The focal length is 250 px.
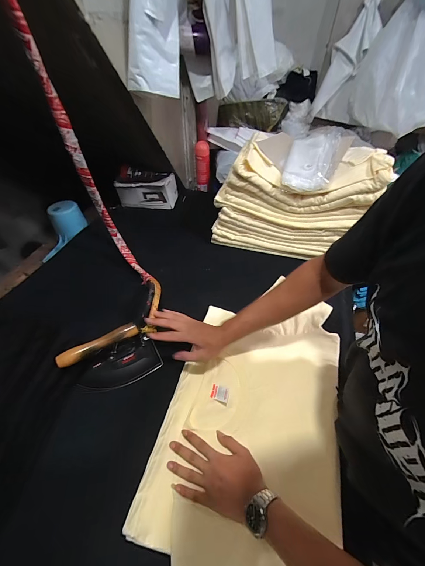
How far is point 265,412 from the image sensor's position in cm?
56.0

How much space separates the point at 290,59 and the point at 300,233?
0.921 meters

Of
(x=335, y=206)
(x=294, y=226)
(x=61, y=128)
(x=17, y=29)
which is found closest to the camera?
(x=17, y=29)

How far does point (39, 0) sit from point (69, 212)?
1.977ft

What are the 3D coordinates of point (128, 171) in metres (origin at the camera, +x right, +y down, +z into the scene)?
(-0.348, -0.463, 1.046)

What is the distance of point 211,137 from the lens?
1102mm

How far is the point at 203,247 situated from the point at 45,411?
70.0 cm

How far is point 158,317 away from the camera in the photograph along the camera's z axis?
0.565 metres

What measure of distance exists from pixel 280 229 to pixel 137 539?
83.4 cm

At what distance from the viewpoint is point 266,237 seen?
2.932 ft

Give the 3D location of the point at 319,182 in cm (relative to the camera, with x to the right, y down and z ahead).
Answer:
(30.8, -28.8, 72.1)

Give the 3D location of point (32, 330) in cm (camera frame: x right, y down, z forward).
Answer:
(-39.0, 10.3, 54.4)

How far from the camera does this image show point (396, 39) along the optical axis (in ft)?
3.093

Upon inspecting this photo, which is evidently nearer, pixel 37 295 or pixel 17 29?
pixel 17 29

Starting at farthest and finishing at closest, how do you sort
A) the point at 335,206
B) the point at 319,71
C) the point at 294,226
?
the point at 319,71 → the point at 294,226 → the point at 335,206

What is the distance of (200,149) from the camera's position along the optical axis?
110.5 cm

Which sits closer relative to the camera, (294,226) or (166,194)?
(294,226)

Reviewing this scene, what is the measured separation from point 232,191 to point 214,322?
435 millimetres

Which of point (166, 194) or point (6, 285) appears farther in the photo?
point (166, 194)

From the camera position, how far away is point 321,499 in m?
0.453

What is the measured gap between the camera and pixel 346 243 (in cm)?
80.4

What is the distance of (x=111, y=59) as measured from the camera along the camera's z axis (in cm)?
58.3

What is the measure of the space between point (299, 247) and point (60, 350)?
29.93 inches
